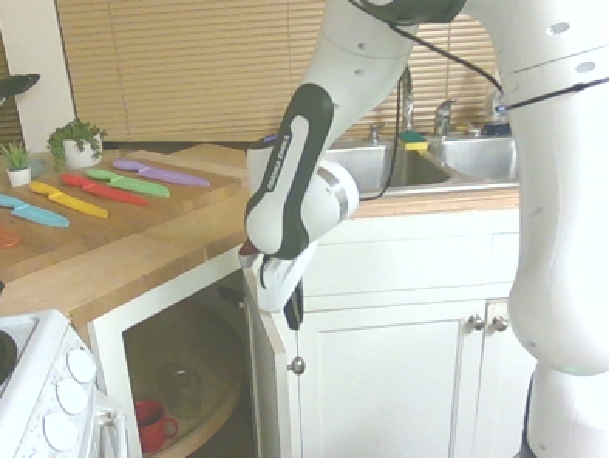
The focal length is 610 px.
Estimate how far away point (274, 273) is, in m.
0.935
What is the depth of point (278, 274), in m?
0.948
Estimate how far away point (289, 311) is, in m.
1.047
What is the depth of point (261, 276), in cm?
92.8
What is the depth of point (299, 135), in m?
0.735
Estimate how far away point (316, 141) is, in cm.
72.4
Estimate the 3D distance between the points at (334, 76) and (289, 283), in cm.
39.3
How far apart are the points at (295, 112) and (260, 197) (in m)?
0.134
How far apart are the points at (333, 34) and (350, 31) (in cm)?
2.5
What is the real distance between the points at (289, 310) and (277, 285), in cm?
11.4
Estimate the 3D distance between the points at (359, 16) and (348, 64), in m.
0.055
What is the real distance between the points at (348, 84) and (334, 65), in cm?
2.7
